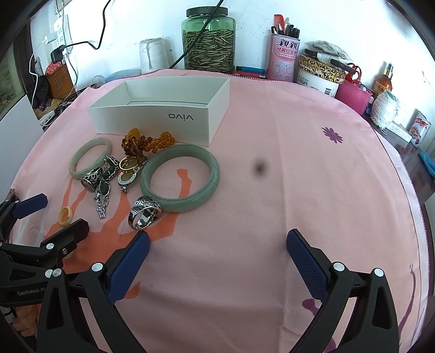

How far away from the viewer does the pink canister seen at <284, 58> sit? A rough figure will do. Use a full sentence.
The pink canister seen at <284, 58> appears at a camera distance of 244 mm.
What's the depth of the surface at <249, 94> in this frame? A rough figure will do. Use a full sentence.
The z-distance from the camera to the surface at <249, 94> is 247 mm.
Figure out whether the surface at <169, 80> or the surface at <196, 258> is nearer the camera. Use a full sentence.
Of the surface at <196, 258> and the surface at <169, 80>, nearest the camera position is the surface at <196, 258>.
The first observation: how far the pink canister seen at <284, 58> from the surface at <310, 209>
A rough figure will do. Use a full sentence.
The pink canister seen at <284, 58> and the surface at <310, 209> sit about 303 mm from each other.
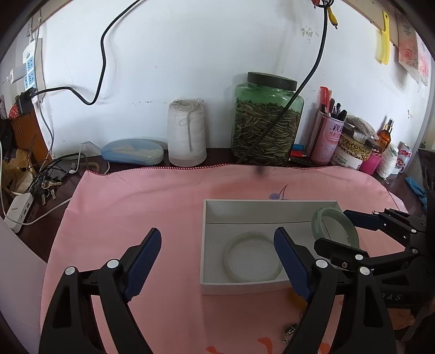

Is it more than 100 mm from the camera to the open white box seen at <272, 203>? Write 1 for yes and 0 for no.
1
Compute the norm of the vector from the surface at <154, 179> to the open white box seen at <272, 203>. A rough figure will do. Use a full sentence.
The surface at <154, 179> and the open white box seen at <272, 203> sit about 172 mm from each other.
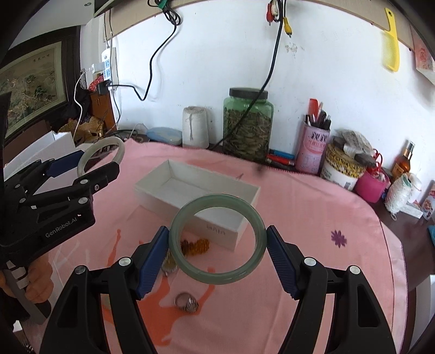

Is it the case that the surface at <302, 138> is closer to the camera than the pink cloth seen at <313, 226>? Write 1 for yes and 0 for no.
0
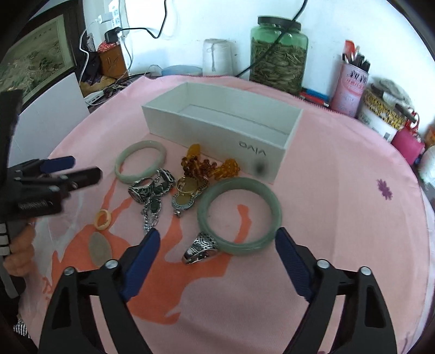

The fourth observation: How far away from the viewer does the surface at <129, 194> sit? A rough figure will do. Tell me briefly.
The surface at <129, 194> sits 159 mm from the camera.
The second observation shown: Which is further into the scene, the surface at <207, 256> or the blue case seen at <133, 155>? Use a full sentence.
Depth comparison of the surface at <207, 256> and the blue case seen at <133, 155>: the farther is the blue case seen at <133, 155>.
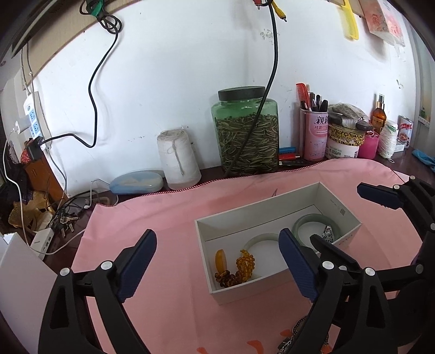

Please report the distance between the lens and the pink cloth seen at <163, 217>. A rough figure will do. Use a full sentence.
Seen from the camera, the pink cloth seen at <163, 217> lies at a depth of 262 mm.
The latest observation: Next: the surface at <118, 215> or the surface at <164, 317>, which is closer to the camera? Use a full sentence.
The nearer to the camera, of the surface at <118, 215> and the surface at <164, 317>, is the surface at <164, 317>.
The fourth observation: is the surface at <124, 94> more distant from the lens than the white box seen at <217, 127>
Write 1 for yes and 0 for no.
1
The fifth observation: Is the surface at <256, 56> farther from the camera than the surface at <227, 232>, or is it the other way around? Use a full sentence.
Comparing how far the surface at <256, 56> and the surface at <227, 232> are from the camera, the farther is the surface at <256, 56>.
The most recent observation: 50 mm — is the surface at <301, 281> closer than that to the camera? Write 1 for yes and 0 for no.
0
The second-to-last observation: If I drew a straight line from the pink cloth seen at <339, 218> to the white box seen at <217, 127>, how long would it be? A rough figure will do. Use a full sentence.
Taking depth into account, the pink cloth seen at <339, 218> and the white box seen at <217, 127> are 148 mm apart.
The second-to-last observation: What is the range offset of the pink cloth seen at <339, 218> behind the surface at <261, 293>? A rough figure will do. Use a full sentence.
From the viewpoint, the pink cloth seen at <339, 218> is farther than the surface at <261, 293> by approximately 30 mm.
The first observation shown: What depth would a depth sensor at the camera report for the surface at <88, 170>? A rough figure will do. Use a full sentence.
In camera coordinates, the surface at <88, 170> has a depth of 146 mm.
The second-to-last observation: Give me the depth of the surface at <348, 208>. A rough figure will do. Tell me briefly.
The depth of the surface at <348, 208> is 135 mm.
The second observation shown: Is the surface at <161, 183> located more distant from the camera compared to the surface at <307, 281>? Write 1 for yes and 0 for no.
1
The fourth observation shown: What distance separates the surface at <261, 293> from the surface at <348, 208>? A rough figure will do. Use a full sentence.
The straight-line distance between the surface at <261, 293> and the surface at <348, 208> is 123 mm.
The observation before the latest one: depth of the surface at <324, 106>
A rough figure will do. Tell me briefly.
The surface at <324, 106> sits 275 mm from the camera.
